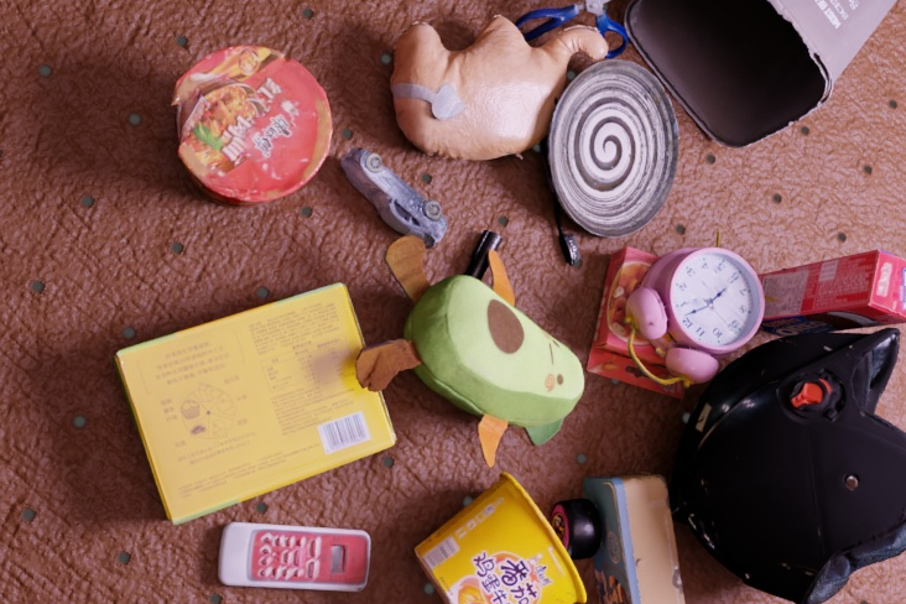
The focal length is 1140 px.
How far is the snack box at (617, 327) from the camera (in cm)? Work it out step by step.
Opposite edges: (638, 249), (639, 387)
True size ≈ 14.0 cm
Size in the image = √((639 - 638)² + (387 - 249)²) = 138 px
Depth = focal length × true size / size in the image = 1140 × 14.0 / 138 = 115.7 cm
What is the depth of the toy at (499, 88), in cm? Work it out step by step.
Opposite edges: (395, 49), (608, 49)
True size ≈ 21.0 cm
Size in the image = 608 - 395 = 213 px
Depth = focal length × true size / size in the image = 1140 × 21.0 / 213 = 112.4 cm
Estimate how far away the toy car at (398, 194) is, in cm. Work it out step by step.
Opposite edges: (342, 157), (442, 238)
True size ≈ 12.3 cm
Size in the image = √((442 - 342)² + (238 - 157)²) = 129 px
Depth = focal length × true size / size in the image = 1140 × 12.3 / 129 = 108.7 cm
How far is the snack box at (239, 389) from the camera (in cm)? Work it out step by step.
Opposite edges: (134, 419), (364, 344)
True size ≈ 21.5 cm
Size in the image = √((364 - 134)² + (419 - 344)²) = 242 px
Depth = focal length × true size / size in the image = 1140 × 21.5 / 242 = 101.3 cm
